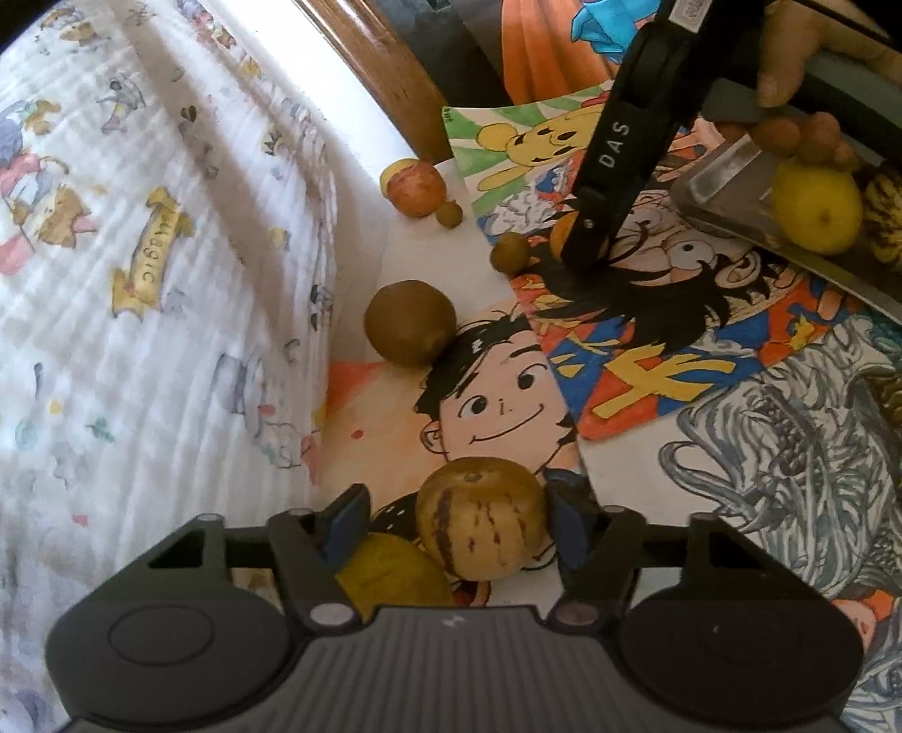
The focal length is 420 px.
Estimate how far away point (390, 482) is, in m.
0.21
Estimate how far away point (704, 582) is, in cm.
6.1
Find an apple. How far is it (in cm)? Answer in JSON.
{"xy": [417, 188], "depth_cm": 40.6}
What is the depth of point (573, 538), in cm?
10.7
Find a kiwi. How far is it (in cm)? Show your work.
Pixel: (409, 324)
Edges: (380, 356), (437, 289)
Size in pixels = sqrt((437 - 380)^2 + (356 - 289)^2) = 88 px
Physical size: about 5.5 cm
Distance = focal length * physical size / size in pixels = 420 * 5.5 / 88 = 26.2 cm
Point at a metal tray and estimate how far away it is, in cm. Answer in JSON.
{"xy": [727, 186], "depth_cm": 21.1}
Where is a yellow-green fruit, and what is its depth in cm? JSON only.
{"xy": [389, 574], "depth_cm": 12.8}
